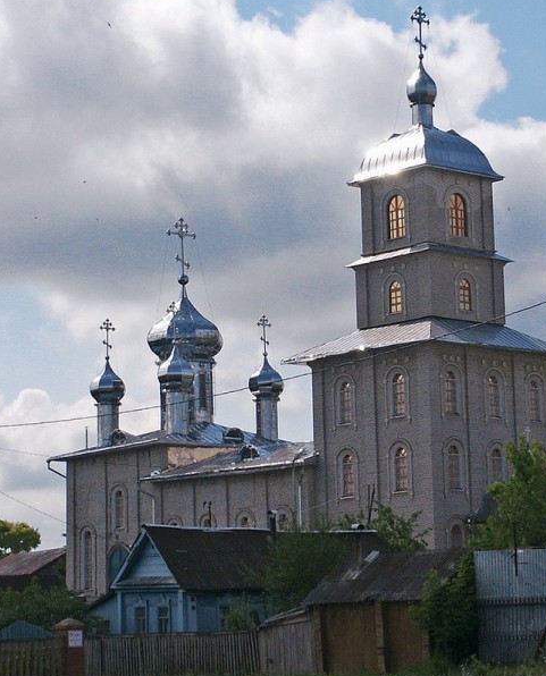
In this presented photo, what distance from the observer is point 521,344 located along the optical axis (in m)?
60.8

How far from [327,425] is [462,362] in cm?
579

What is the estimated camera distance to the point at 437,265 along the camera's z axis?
198ft

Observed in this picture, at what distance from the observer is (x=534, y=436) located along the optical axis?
61547 millimetres

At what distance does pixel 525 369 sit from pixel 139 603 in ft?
68.8

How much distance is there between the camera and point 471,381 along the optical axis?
5979cm

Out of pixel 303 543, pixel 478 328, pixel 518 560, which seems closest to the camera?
pixel 518 560

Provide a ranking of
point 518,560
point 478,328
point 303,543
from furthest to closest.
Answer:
point 478,328, point 303,543, point 518,560

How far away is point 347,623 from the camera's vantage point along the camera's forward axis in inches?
1345

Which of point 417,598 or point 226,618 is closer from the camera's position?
point 417,598

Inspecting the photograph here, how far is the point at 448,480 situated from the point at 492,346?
504cm

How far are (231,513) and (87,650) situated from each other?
2661 centimetres

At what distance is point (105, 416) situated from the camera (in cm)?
7986

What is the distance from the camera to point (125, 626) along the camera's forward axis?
46.4 m

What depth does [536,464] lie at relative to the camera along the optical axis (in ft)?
156

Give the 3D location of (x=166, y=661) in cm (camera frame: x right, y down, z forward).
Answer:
(-242, 735, 3875)

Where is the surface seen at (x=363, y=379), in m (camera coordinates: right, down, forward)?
(3.26, 1.49, 60.96)

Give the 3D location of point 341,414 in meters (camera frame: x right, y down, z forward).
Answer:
(2.48, 2.79, 61.87)

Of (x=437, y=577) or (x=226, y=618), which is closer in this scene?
(x=437, y=577)

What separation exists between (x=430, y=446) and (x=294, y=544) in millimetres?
16466

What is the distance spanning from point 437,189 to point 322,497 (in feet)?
39.0

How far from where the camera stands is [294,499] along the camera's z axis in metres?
63.3

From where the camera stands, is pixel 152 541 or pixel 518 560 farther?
pixel 152 541
